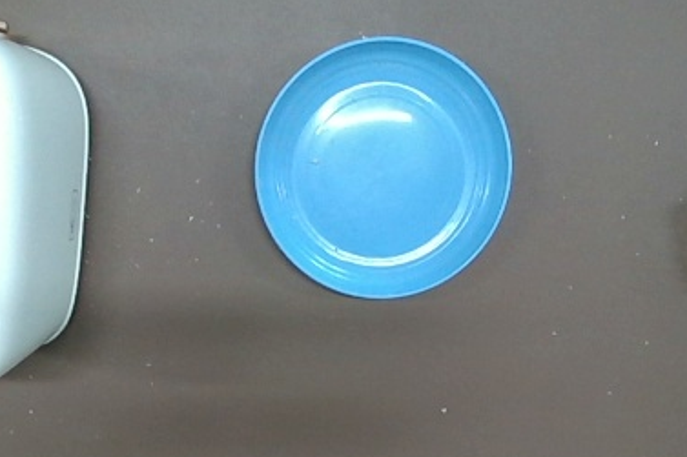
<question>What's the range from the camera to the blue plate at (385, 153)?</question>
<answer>55.6 cm</answer>
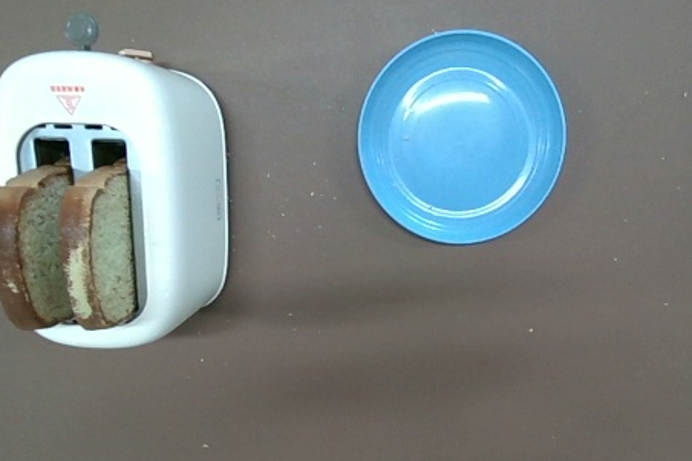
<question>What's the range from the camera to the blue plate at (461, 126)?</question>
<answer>57.8 cm</answer>
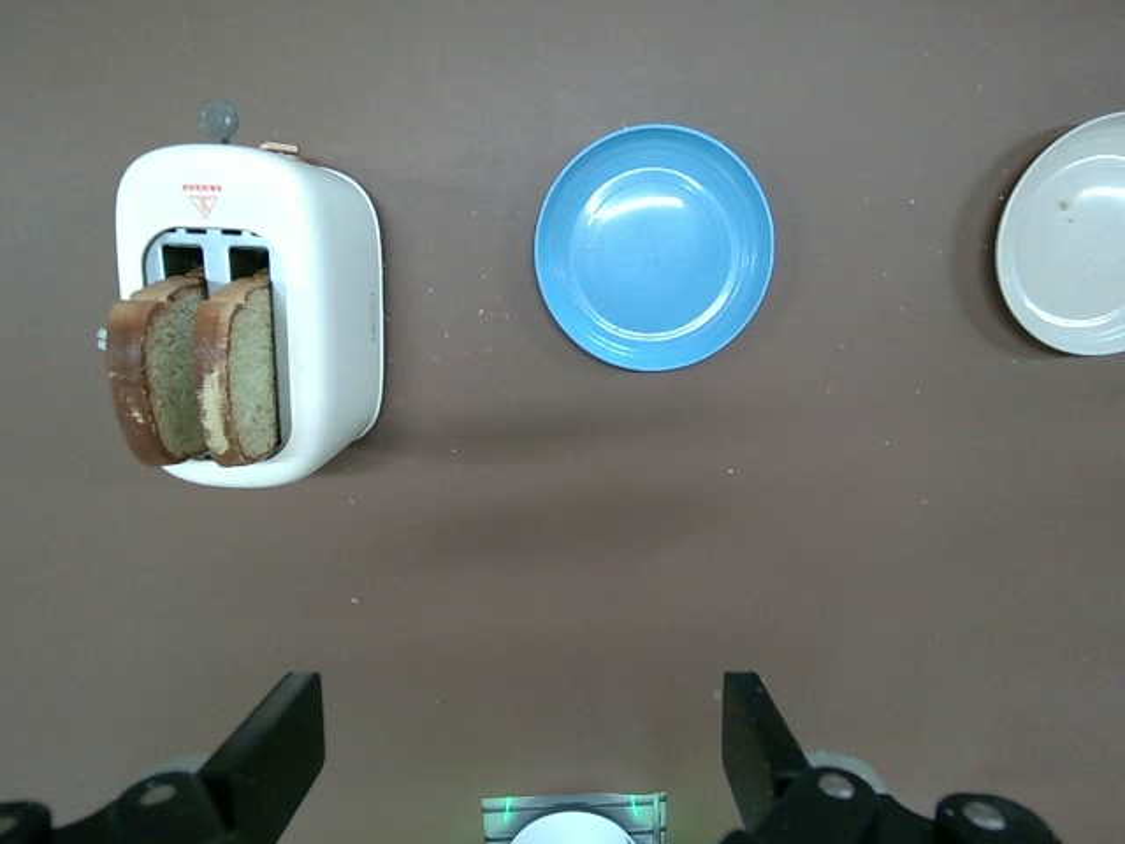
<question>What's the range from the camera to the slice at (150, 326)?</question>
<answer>37.3 cm</answer>
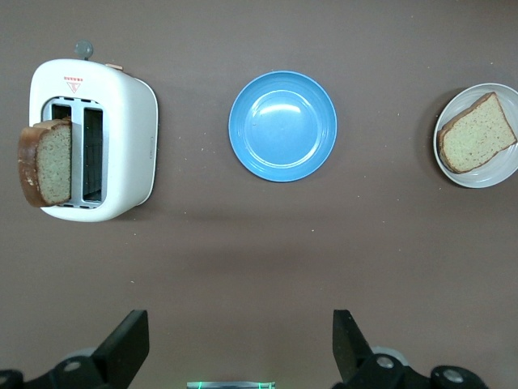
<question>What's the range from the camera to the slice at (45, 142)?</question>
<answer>37.1 cm</answer>
